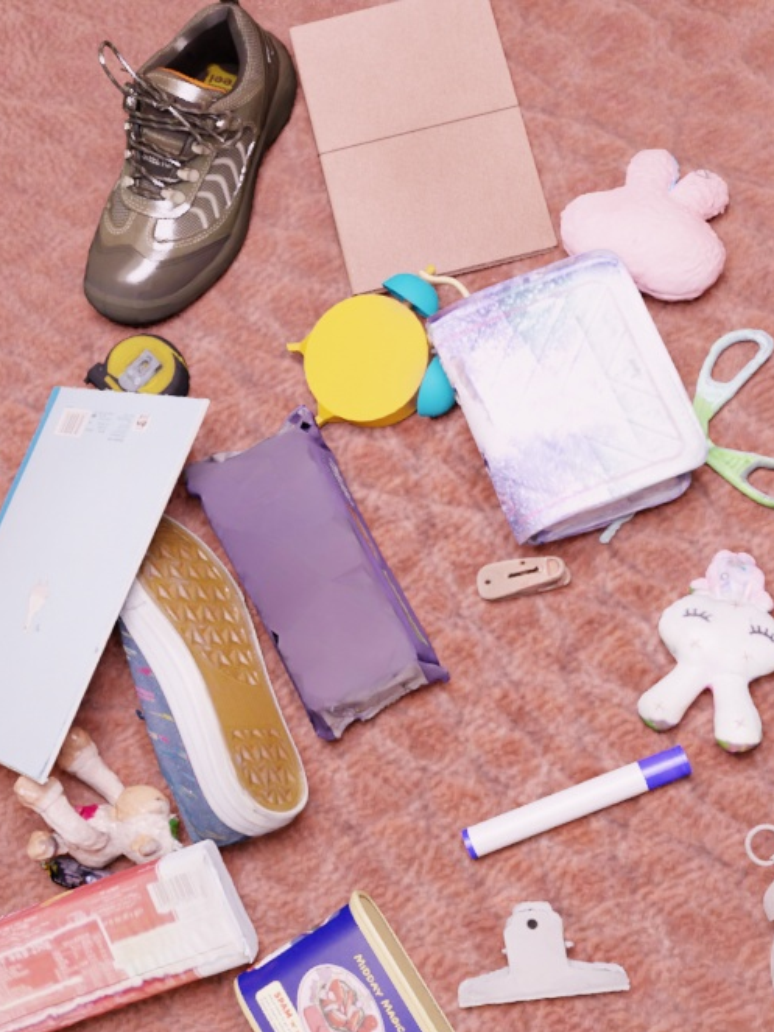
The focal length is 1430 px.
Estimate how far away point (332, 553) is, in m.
0.88
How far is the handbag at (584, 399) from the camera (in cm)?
88.7
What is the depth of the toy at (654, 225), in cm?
92.9
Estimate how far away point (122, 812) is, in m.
0.86
